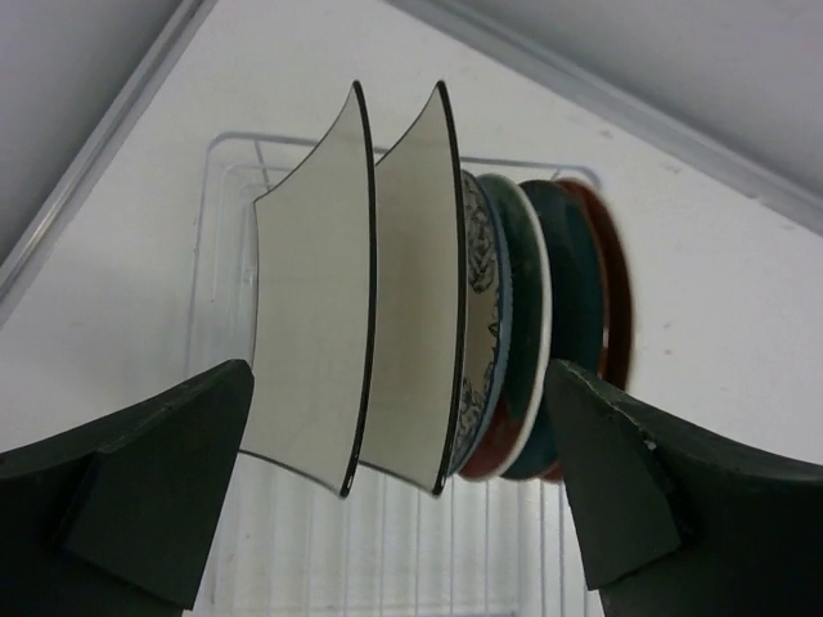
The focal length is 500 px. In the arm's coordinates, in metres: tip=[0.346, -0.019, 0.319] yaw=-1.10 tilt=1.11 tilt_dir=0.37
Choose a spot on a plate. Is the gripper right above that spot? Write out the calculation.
Plate: pixel (421, 225)
Spot straight below the gripper: (366, 391)
Gap right in the image ≈ 0.031 m
Gap up in the image ≈ 0.094 m
Image right, in the arm's axes = (cos(yaw), sin(yaw)) = (cos(-1.10), sin(-1.10)) = (0.454, -0.891)
Image up, in the arm's axes = (-sin(yaw), cos(yaw)) = (0.891, 0.454)
Move = gap right * image right + gap up * image up = 0.031 * (0.454, -0.891) + 0.094 * (0.891, 0.454) = (0.098, 0.015) m
New position = tip + move = (0.346, -0.019) + (0.098, 0.015) = (0.444, -0.004) m
Length of the move = sqrt(0.098^2 + 0.015^2) = 0.099 m
Lined up (within 0.02 m)? 0.099 >= 0.02, so no
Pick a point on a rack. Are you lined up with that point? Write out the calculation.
Rack: pixel (490, 549)
Spot straight below the gripper: (366, 391)
Gap right in the image ≈ 0.131 m
Gap up in the image ≈ -0.125 m
Image right, in the arm's axes = (cos(yaw), sin(yaw)) = (cos(-1.10), sin(-1.10)) = (0.454, -0.891)
Image up, in the arm's axes = (-sin(yaw), cos(yaw)) = (0.891, 0.454)
Move = gap right * image right + gap up * image up = 0.131 * (0.454, -0.891) + (-0.125) * (0.891, 0.454) = (-0.052, -0.173) m
New position = tip + move = (0.346, -0.019) + (-0.052, -0.173) = (0.294, -0.192) m
Length of the move = sqrt((-0.052)^2 + (-0.173)^2) = 0.181 m
Lined up (within 0.02 m)? 0.181 >= 0.02, so no
